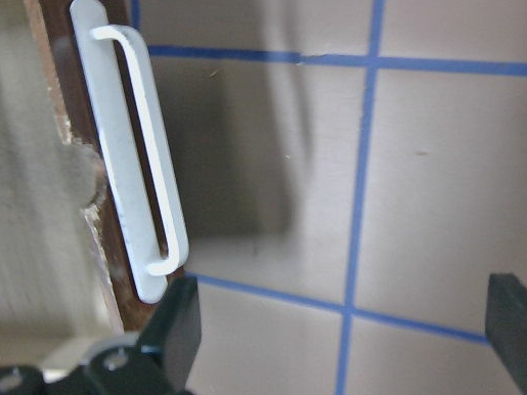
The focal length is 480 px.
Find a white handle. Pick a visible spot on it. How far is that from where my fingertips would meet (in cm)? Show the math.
Where the fingertips would meet: at (341, 285), depth ≈ 15.9 cm
White handle: at (95, 35), depth ≈ 29.4 cm
Ahead = object depth - fingertip depth = 29.4 - 15.9 = 13.5 cm
Right of the fingertips ≈ -14.1 cm
Down from the fingertips ≈ -12.1 cm
Straight-line distance = √(ahead² + right² + down²) = √(13.5² + (-14.1)² + (-12.1)²) = 23.0 cm
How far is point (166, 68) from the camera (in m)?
0.461
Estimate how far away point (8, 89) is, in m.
0.372
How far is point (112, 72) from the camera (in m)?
0.304
